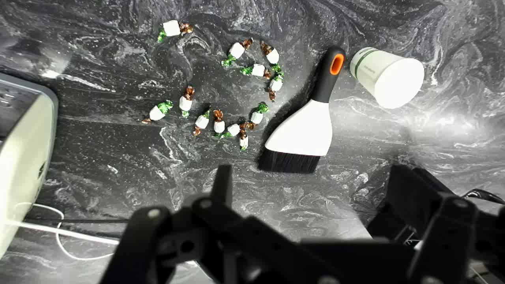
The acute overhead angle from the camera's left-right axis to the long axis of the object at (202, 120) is 58 degrees.
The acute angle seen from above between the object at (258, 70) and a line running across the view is 16 degrees.
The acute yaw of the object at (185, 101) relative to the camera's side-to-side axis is 71 degrees.
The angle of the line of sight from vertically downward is 38 degrees.
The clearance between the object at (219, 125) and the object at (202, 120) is 10mm.
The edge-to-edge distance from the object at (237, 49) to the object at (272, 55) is 20mm.
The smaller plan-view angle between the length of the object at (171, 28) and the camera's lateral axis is 16 degrees.
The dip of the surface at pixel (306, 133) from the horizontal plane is 4 degrees.
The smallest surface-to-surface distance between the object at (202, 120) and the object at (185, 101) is 18mm.
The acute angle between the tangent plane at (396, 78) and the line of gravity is 80 degrees.
